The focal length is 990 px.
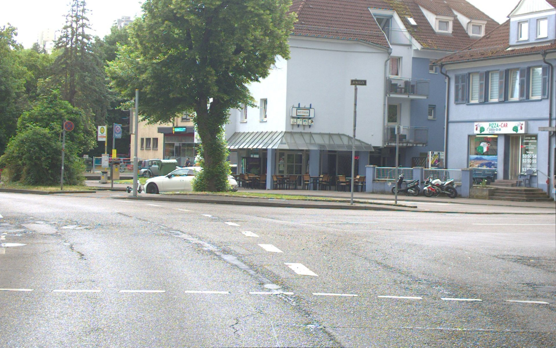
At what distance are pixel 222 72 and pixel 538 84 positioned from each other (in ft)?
64.6

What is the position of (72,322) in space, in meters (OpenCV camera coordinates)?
(-1.83, 1.36, 8.93)

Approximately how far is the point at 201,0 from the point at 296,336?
2613 centimetres

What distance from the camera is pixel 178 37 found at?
125 ft

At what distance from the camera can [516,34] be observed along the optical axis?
2092 inches

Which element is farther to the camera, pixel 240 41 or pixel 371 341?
pixel 240 41

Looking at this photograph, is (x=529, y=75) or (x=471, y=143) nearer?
(x=529, y=75)

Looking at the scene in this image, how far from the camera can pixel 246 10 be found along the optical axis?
115 feet

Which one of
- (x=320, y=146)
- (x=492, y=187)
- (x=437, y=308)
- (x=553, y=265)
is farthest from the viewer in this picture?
(x=320, y=146)

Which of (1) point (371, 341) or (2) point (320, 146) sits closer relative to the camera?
(1) point (371, 341)

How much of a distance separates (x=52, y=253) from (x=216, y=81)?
890 inches

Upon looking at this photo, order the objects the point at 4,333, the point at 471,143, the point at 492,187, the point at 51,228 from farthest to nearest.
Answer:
1. the point at 471,143
2. the point at 492,187
3. the point at 51,228
4. the point at 4,333

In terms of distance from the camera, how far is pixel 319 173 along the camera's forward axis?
57.7 meters

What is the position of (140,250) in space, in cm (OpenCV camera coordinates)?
(-216, 125, 1578)

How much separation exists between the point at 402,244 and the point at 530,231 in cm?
778

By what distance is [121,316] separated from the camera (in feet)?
30.3

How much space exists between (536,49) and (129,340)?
4397 cm

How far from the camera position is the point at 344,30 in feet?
191

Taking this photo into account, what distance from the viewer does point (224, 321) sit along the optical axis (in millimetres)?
9021

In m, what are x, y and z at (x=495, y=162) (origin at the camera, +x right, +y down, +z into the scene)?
(11.59, -0.44, 52.30)

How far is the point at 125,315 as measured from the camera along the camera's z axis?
9390 mm

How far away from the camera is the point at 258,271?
43.1 feet

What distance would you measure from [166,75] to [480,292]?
89.4ft
